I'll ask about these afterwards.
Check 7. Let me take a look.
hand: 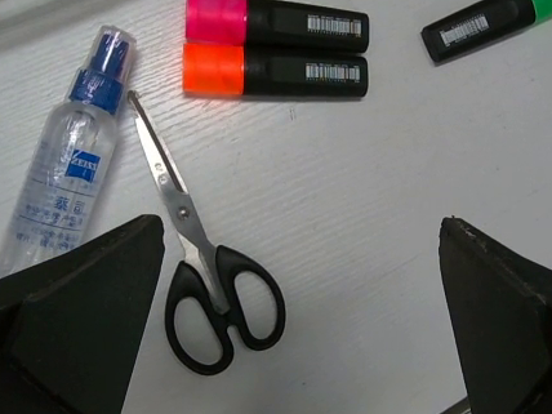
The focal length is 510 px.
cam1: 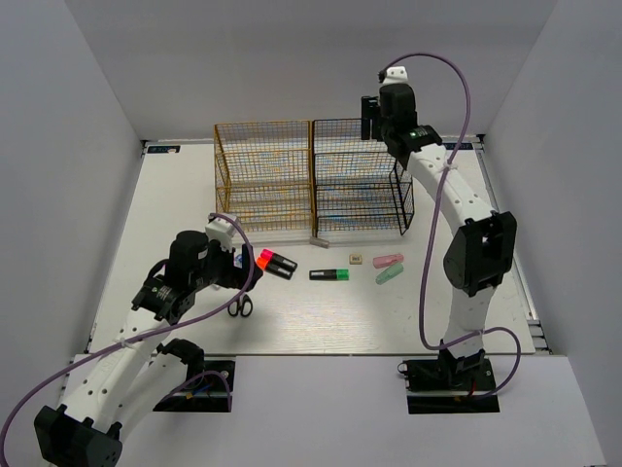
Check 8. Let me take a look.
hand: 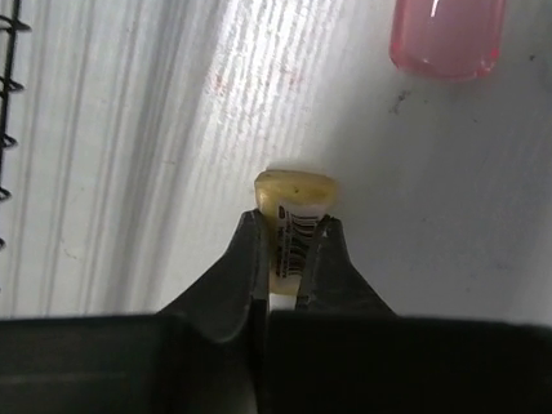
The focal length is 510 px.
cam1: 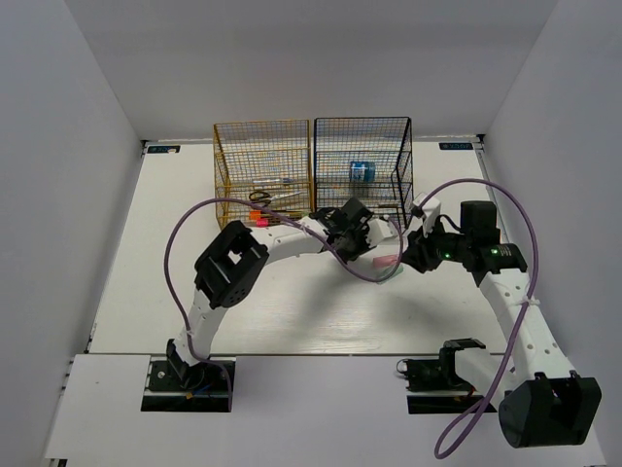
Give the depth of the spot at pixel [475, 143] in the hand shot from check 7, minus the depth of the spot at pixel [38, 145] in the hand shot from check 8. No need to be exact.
0.15 m
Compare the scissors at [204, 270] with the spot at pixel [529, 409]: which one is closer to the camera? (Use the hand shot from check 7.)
the spot at pixel [529, 409]
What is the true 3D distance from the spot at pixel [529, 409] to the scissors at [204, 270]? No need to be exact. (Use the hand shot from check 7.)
0.22 m
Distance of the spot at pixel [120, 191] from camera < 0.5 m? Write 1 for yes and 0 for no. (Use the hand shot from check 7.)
1
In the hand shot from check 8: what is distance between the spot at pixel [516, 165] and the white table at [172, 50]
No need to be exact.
0.10 m
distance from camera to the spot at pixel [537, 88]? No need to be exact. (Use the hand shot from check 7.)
0.32 m
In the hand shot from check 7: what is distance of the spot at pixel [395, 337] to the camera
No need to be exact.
0.31 m
